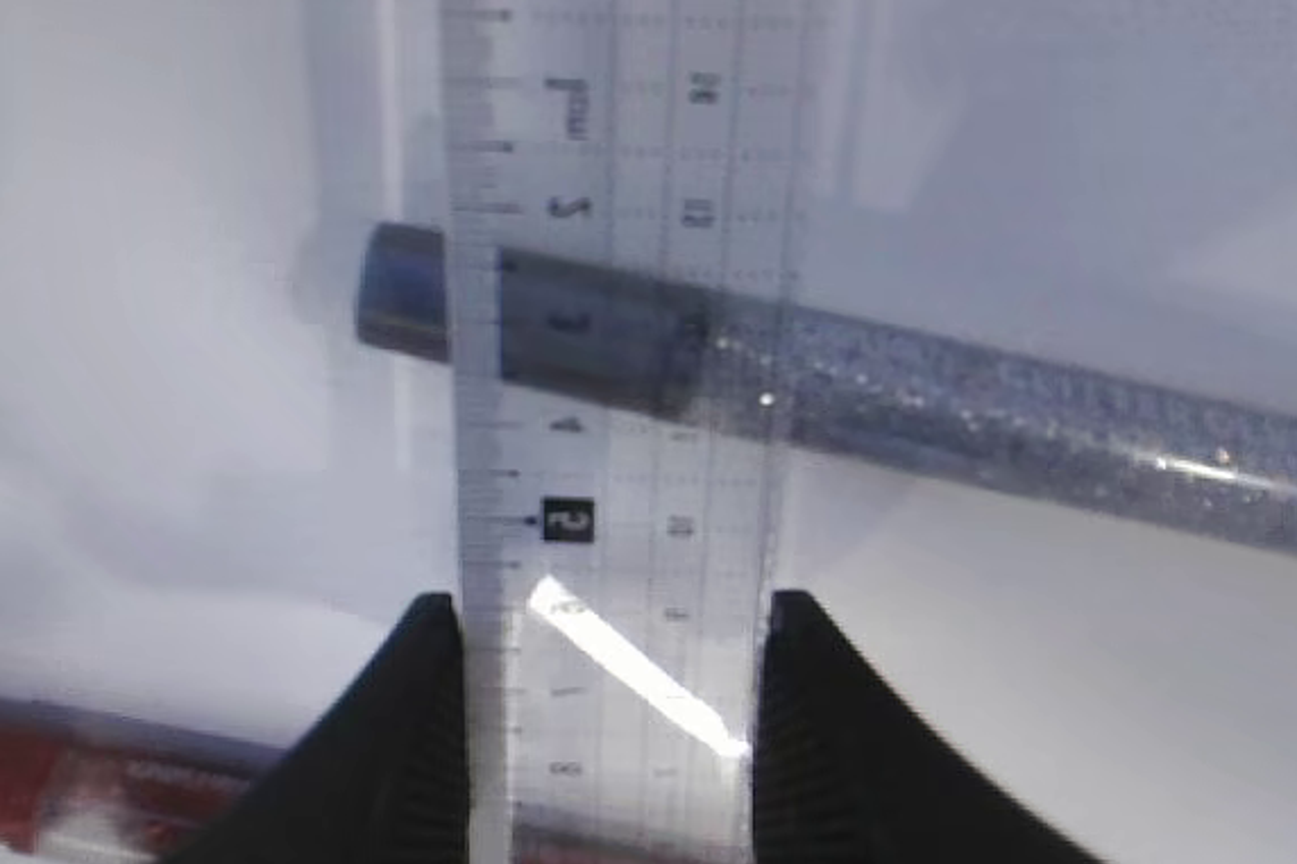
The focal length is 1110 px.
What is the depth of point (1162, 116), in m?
0.11
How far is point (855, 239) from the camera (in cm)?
11.5
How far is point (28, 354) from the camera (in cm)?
12.2
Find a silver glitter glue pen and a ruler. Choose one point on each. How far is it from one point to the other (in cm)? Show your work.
Silver glitter glue pen: at (912, 400), depth ~ 11.5 cm
Ruler: at (629, 30), depth ~ 8.4 cm
Difference across the image ~ 4.1 cm
Depth difference = 11.5 - 8.4 = 3.1 cm
Total distance = sqrt(difference across the image**2 + depth difference**2) = sqrt(4.1**2 + 3.1**2) = 5.1 cm
